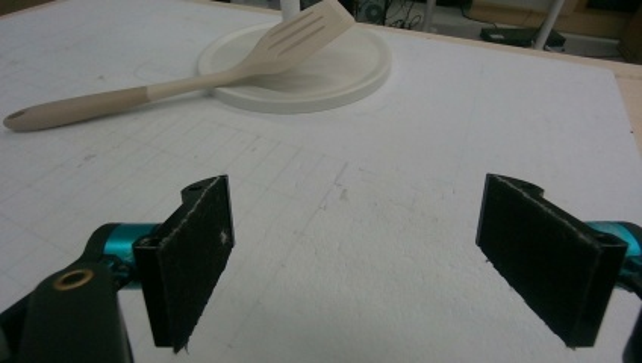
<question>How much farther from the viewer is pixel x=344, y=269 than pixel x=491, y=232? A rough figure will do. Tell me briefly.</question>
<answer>9 cm more distance.</answer>
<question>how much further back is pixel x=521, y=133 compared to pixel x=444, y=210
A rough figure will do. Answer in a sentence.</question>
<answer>The gap is 6 cm.</answer>
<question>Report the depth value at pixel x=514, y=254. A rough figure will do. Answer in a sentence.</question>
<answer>I'd say 9 cm.</answer>
